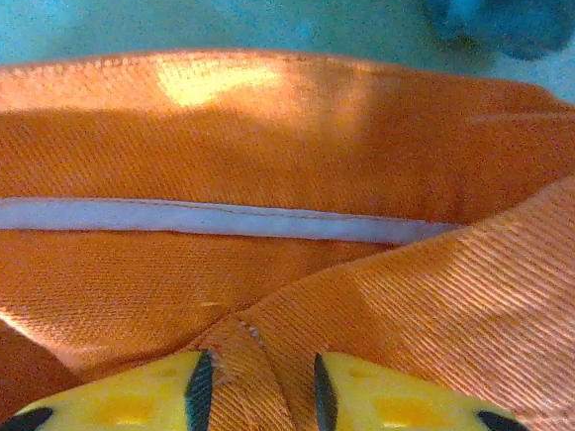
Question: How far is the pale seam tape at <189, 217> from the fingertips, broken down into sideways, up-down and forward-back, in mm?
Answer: 17 mm left; 31 mm up; 10 mm forward

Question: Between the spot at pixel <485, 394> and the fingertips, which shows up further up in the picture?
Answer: the fingertips

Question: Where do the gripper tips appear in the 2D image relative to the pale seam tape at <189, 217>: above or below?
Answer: below

